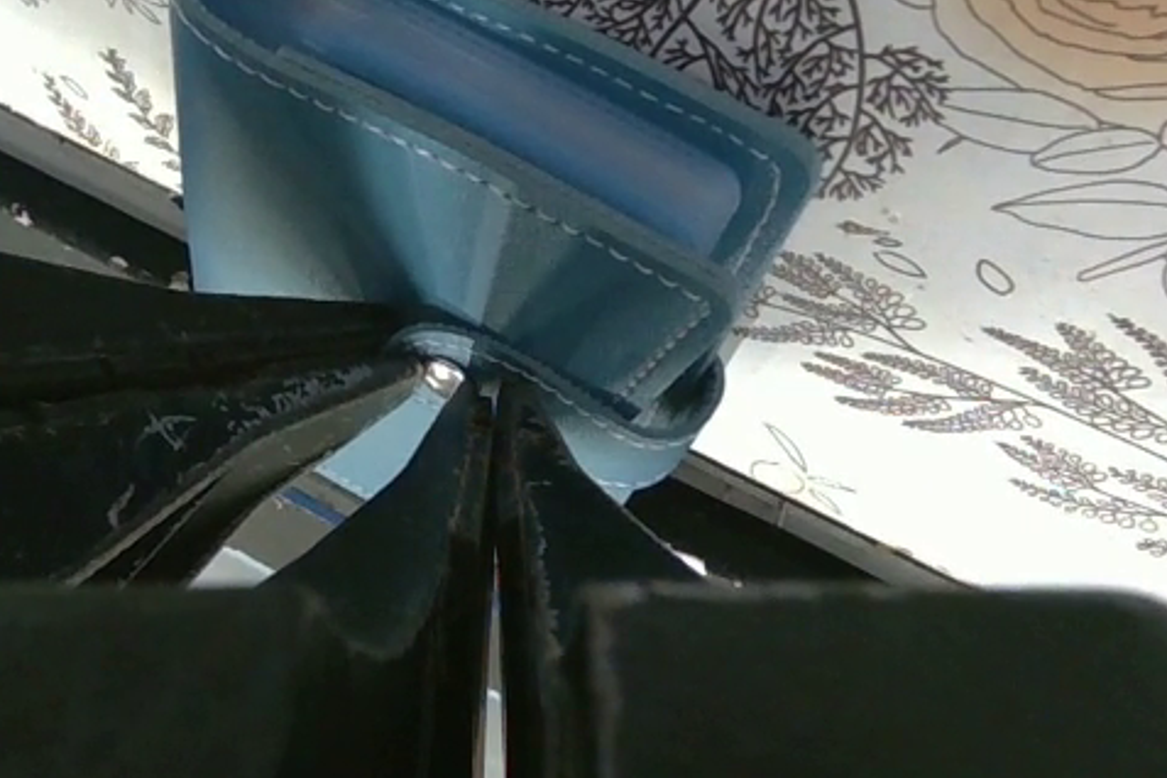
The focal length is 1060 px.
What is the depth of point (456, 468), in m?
0.108
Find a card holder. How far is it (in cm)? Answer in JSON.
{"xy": [451, 162], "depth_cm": 11.2}
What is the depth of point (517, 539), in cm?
8.9
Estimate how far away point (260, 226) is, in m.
0.134
